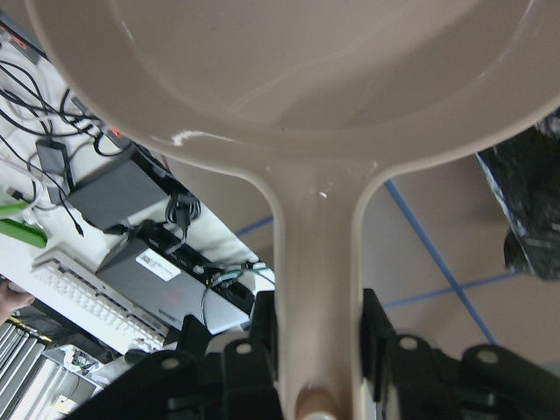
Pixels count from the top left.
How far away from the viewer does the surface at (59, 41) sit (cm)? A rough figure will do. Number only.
15

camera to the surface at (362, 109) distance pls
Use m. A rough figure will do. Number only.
0.18

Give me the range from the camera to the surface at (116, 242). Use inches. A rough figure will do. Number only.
32

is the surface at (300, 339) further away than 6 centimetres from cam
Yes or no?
yes

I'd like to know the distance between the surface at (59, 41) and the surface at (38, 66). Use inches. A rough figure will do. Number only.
18

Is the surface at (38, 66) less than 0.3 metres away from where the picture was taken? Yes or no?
no

